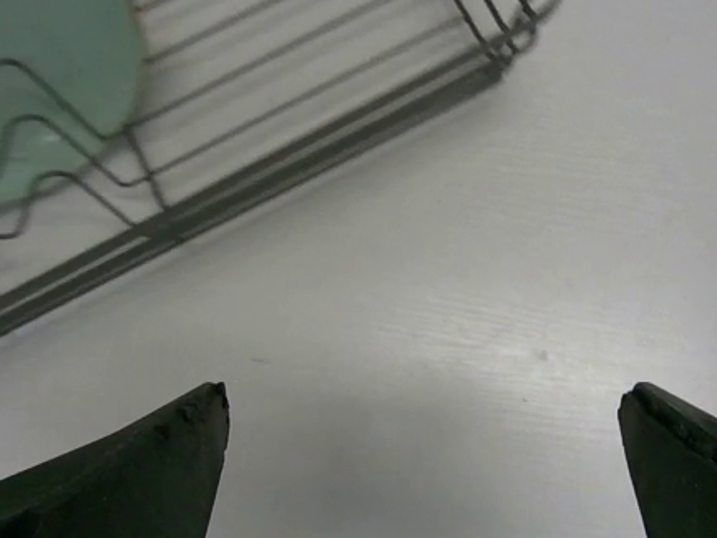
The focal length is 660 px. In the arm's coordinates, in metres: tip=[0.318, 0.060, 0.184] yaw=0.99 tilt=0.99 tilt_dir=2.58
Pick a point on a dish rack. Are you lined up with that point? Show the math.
Dish rack: pixel (314, 22)
Where the gripper would land, going straight down: (440, 394)
Error right in the image: about -0.067 m
Error up in the image: about 0.208 m
Image right, in the arm's axes = (cos(yaw), sin(yaw)) = (cos(0.99), sin(0.99)) = (0.549, 0.836)
Image up, in the arm's axes = (-sin(yaw), cos(yaw)) = (-0.836, 0.549)
Move = error right * image right + error up * image up = -0.067 * (0.549, 0.836) + 0.208 * (-0.836, 0.549) = (-0.211, 0.058) m
Target = tip + move = (0.318, 0.060) + (-0.211, 0.058) = (0.107, 0.118) m
Distance to move = sqrt((-0.211)^2 + 0.058^2) = 0.219 m
Lined up (within 0.02 m)? 0.219 >= 0.02, so no
